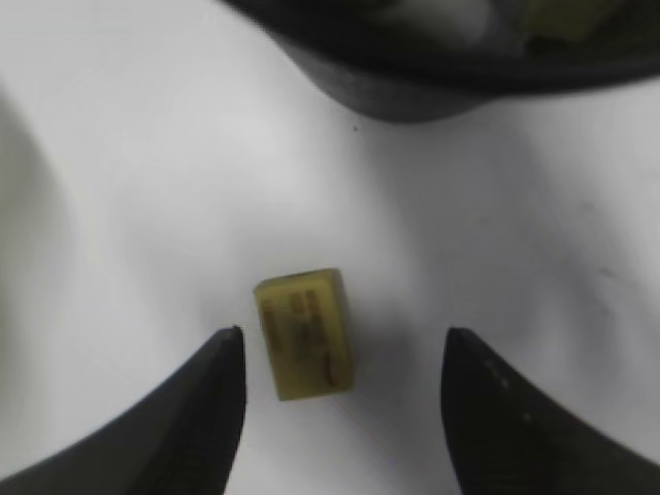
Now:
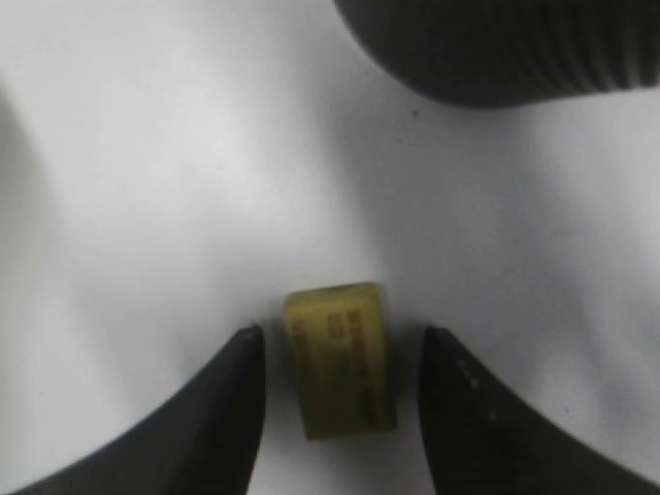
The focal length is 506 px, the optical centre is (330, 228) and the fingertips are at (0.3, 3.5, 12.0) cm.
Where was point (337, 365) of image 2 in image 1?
[299, 335]
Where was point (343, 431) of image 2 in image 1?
[308, 391]
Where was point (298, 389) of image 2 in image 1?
[270, 357]
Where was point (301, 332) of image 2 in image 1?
[269, 310]
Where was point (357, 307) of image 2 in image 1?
[314, 287]
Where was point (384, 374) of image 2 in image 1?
[342, 343]
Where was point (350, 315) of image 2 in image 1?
[308, 293]
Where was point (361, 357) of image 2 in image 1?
[319, 328]
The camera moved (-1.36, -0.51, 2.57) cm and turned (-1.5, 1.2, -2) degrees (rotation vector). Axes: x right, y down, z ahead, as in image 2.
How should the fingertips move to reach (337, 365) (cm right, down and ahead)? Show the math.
In image 1: (299, 335)
Lens distortion: small
With the camera's turn undone = (299, 335) rotated by (1.5, -1.2, 2) degrees = (285, 320)
Shift in x = 285 - 337 = -52 px
Pixels from centre = 285 - 330 = -45 px
Depth = (focal length * move right - pixels from centre * move ahead) / shift = (506 * (-1.36) - (-45) * 2.57) / (-52) = (-688.16 - (-115.65)) / (-52) = -572.51 / (-52) = 11.0 cm
Right of the camera = (x - centre x) * depth / focal length = (337 - 330) * 11.0 / 506 = 0.2 cm
Down from the camera = (y - centre y) * depth / focal length = (365 - 228) * 11.0 / 506 = 3.0 cm
From the fingertips = (right, down, depth) - fingertips = (0.2, 3.0, 11.0) - (0.3, 3.5, 12.0) = (-0.1, -0.5, -1.0) cm
If I closed now, would that point be between the fingertips? yes
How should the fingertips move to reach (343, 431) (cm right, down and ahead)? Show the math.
In image 1: (308, 391)
Lens distortion: small
With the camera's turn undone = (308, 391) rotated by (1.5, -1.2, 2) degrees = (292, 376)
Shift in y = 376 - 431 = -55 px
Pixels from centre = 376 - 228 = 148 px
Depth = (focal length * move down - pixels from centre * move ahead) / shift = (506 * (-0.51) - 148 * 2.57) / (-55) = (-258.06 - 380.36) / (-55) = -638.42 / (-55) = 11.6 cm
Right of the camera = (x - centre x) * depth / focal length = (343 - 330) * 11.6 / 506 = 0.3 cm
Down from the camera = (y - centre y) * depth / focal length = (431 - 228) * 11.6 / 506 = 4.7 cm
From the fingertips = (right, down, depth) - fingertips = (0.3, 4.7, 11.6) - (0.3, 3.5, 12.0) = (0.0, 1.2, -0.4) cm
If I closed now, would that point be between the fingertips? yes
